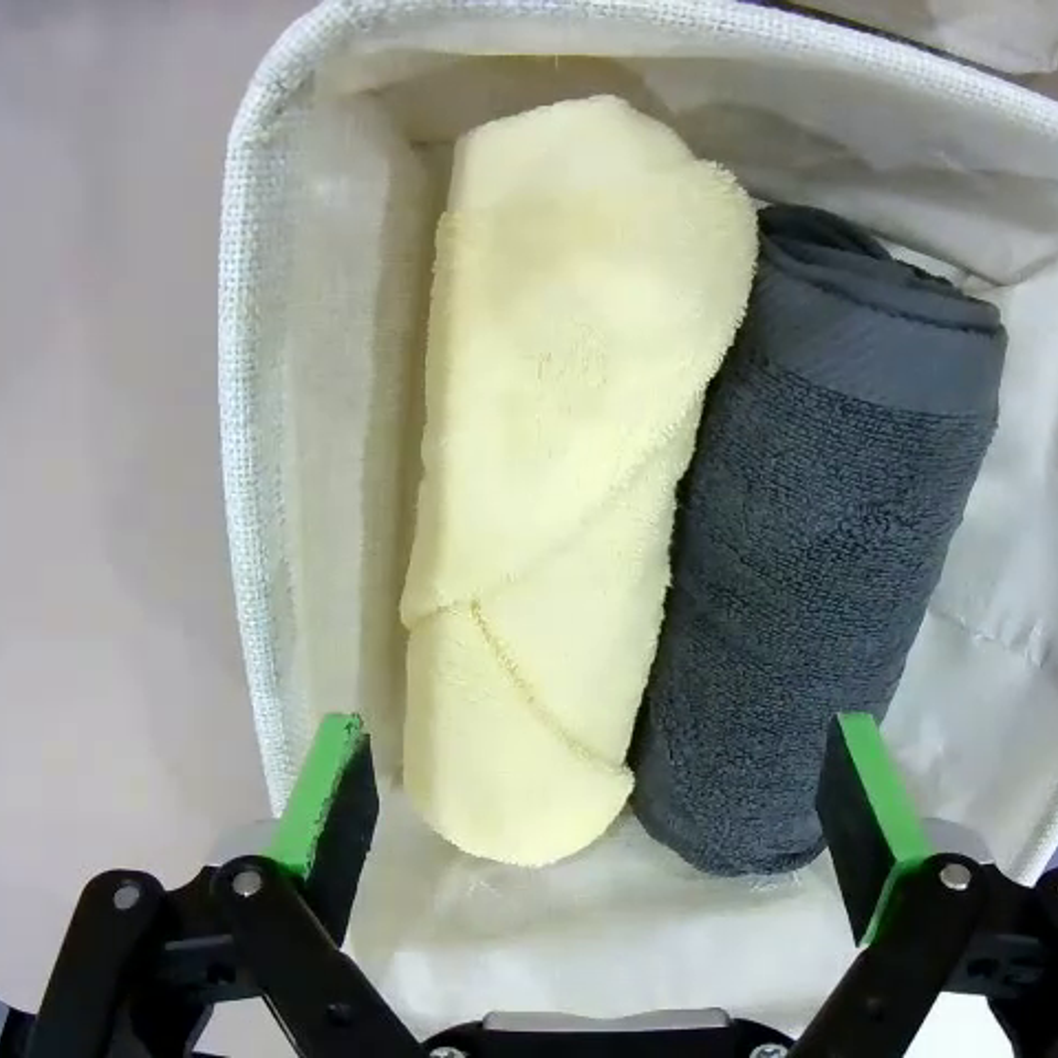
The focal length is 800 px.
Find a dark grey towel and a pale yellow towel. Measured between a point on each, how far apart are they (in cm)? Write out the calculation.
Dark grey towel: pixel (827, 574), depth ≈ 20.2 cm
Pale yellow towel: pixel (565, 441), depth ≈ 18.5 cm
Offset in the image plane ≈ 7.4 cm
Depth offset = 20.2 - 18.5 = 1.7 cm
Total distance = √(offset in the image plane² + depth offset²) = √(7.4² + 1.7²) = 7.6 cm
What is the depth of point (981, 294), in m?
0.235
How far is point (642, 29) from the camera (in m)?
0.108
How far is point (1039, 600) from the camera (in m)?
0.229
